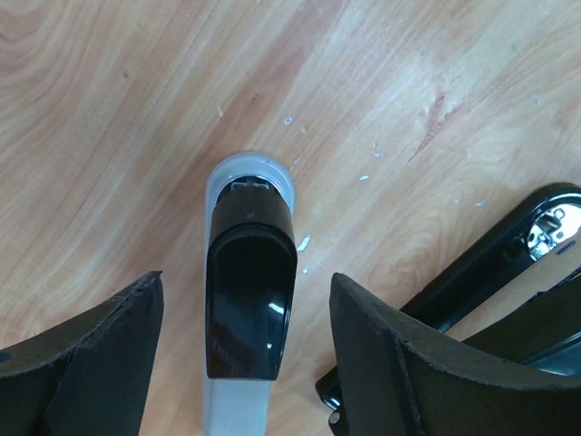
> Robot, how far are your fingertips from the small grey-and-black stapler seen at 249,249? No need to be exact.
3 cm
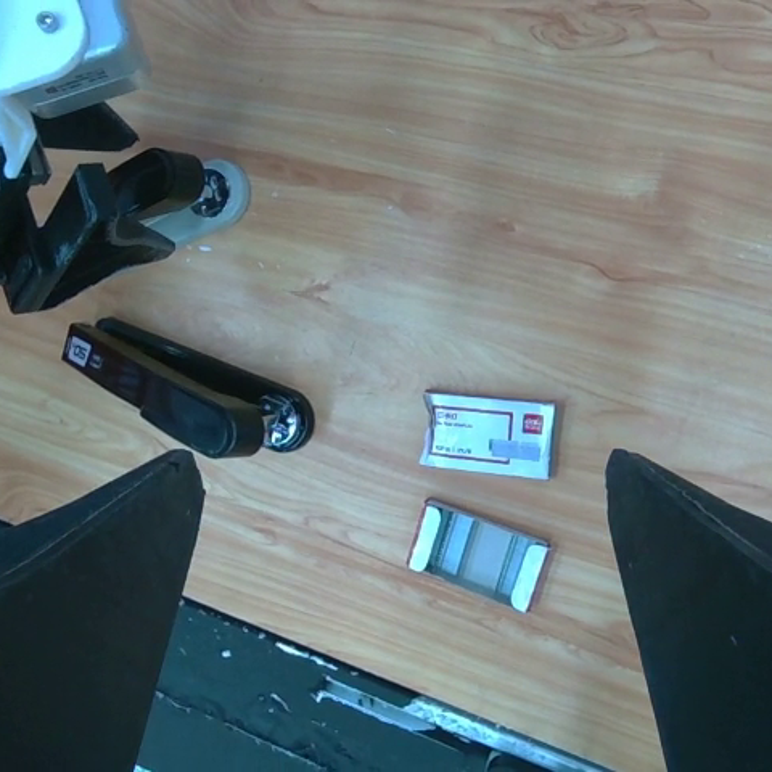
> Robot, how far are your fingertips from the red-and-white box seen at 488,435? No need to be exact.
21 cm
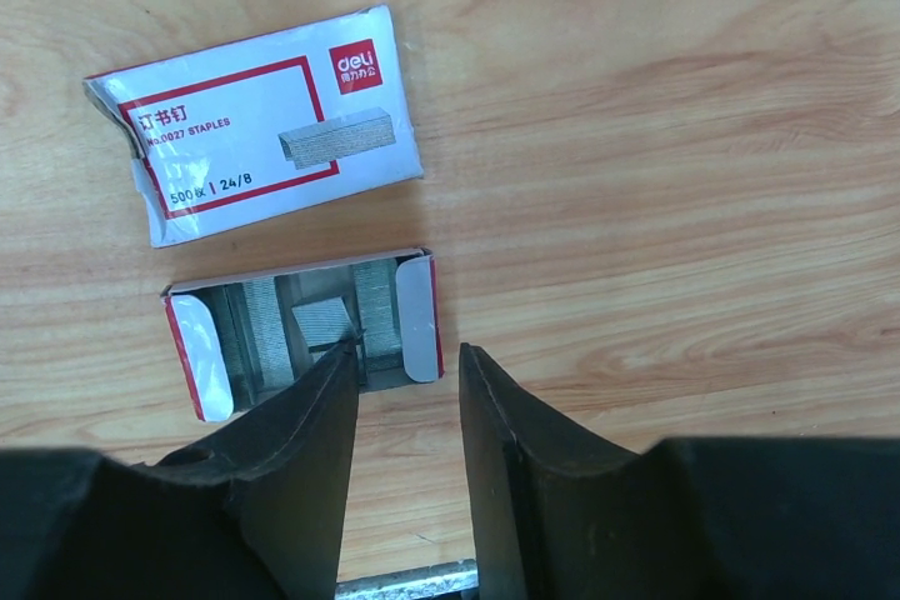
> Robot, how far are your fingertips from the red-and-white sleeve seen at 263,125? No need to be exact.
7 cm
